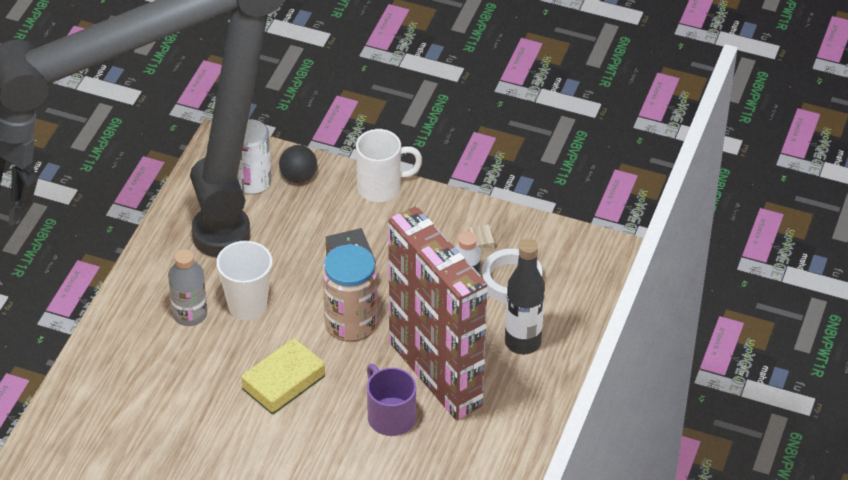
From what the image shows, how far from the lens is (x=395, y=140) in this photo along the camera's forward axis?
4.025 m

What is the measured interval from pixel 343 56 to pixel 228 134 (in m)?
1.676

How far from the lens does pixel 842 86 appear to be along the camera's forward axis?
5.382 m

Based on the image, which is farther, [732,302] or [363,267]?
[732,302]

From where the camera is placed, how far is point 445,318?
3.595 metres

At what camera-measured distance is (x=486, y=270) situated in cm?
391.9

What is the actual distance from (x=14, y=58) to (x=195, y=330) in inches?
21.98

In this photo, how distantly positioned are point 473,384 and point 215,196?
53.9cm

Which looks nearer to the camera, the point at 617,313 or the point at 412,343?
the point at 617,313

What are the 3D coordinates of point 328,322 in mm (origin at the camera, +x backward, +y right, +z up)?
(-3834, -155, -134)

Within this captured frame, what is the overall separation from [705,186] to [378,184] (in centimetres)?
60.3

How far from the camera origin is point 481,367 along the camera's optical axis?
3.678m

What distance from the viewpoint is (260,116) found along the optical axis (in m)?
5.304

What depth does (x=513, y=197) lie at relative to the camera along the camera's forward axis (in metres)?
5.141

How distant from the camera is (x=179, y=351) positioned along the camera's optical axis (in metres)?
3.828

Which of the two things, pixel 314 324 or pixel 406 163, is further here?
pixel 406 163

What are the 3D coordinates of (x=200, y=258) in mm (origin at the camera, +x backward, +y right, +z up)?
(-3965, -375, -31)
